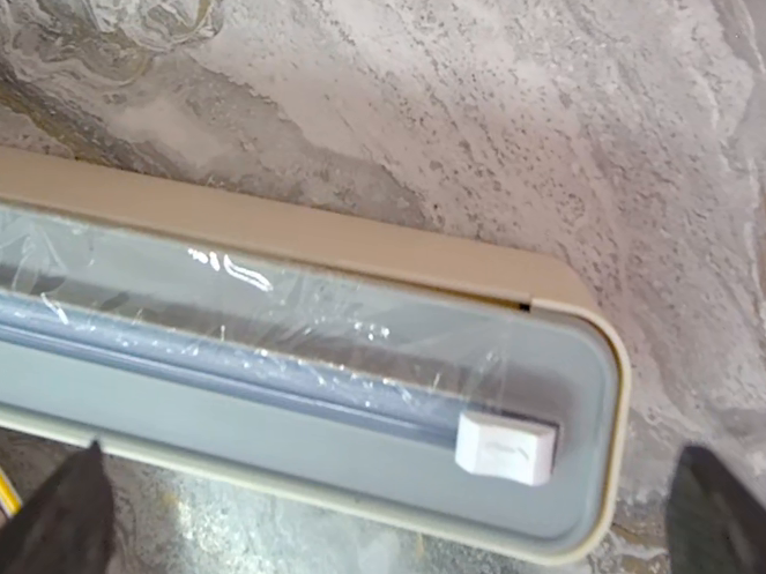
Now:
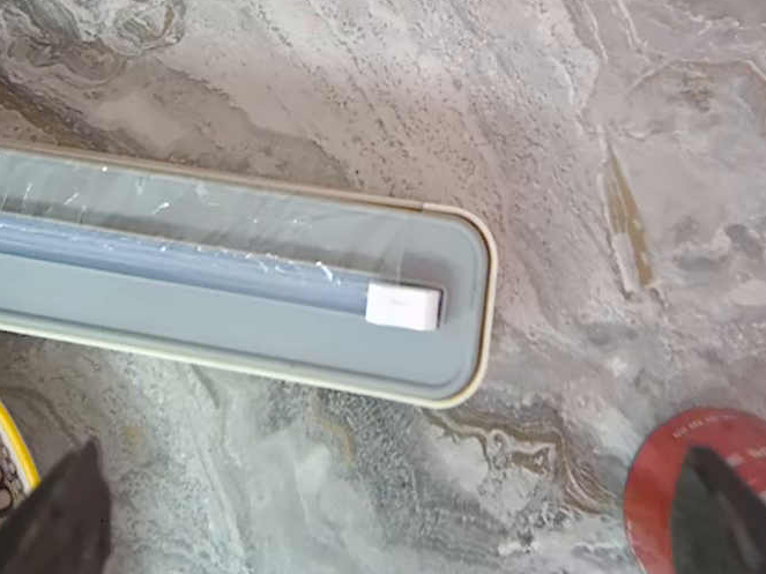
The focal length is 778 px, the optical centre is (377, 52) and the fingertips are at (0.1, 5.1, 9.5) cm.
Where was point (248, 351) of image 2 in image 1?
[306, 477]
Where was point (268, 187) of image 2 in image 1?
[328, 262]
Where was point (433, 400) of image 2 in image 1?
[543, 553]
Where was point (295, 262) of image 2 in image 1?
[361, 376]
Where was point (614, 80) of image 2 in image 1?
out of view
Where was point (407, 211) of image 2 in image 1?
[509, 309]
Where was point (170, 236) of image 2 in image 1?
[203, 330]
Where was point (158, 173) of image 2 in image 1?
[188, 242]
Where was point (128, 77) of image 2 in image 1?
[156, 78]
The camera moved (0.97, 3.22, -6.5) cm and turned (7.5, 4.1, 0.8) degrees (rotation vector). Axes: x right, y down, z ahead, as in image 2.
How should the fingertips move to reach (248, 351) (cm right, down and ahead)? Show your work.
In image 1: (306, 477)
Lens distortion: small
With the camera's turn undone = (306, 477) rotated by (-7.5, -4.1, -0.8) degrees = (248, 627)
Parallax in y = 627 - 351 = 276 px
Pixels from centre = 627 - 52 = 575 px
Depth = (focal length · move down - pixels from centre · move ahead) / parallax = (778 · 3.22 - 575 · (-6.5)) / 276 = (2505.16 - (-3737.5)) / 276 = 6242.66 / 276 = 22.6 cm
Right of the camera ≈ -3.8 cm
Down from the camera ≈ 8.1 cm
From the fingertips = (right, down, depth) - fingertips = (-3.8, 8.1, 22.6) - (0.1, 5.1, 9.5) = (-3.9, 3.0, 13.1) cm
If I closed now, would that point be between the fingertips? no
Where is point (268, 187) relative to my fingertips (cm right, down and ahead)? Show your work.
In image 1: (328, 262)
Lens distortion: small
With the camera's turn undone = (328, 262) rotated by (-7.5, -4.1, -0.8) degrees = (272, 379)
Parallax in y = 379 - 187 = 192 px
Pixels from centre = 379 - 52 = 327 px
Depth = (focal length · move down - pixels from centre · move ahead) / parallax = (778 · 3.22 - 327 · (-6.5)) / 192 = (2505.16 - (-2125.5)) / 192 = 4630.66 / 192 = 24.1 cm
Right of the camera ≈ -3.4 cm
Down from the camera ≈ 3.9 cm
From the fingertips = (right, down, depth) - fingertips = (-3.4, 3.9, 24.1) - (0.1, 5.1, 9.5) = (-3.5, -1.2, 14.6) cm
If I closed now, would that point be between the fingertips? no
